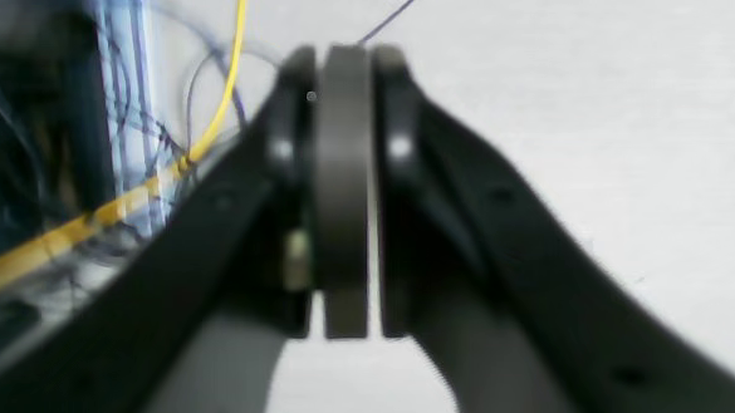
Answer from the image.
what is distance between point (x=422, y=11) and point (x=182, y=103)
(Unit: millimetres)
Somewhere around 278 mm.
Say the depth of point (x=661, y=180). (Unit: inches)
29.6 in, roughly.
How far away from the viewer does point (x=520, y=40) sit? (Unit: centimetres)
68.9 cm.
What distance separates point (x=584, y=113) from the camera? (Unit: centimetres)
Looks like 72.1 cm.
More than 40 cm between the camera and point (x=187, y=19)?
yes
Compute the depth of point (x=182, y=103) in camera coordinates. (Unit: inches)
It's roughly 29.3 in from the lens.
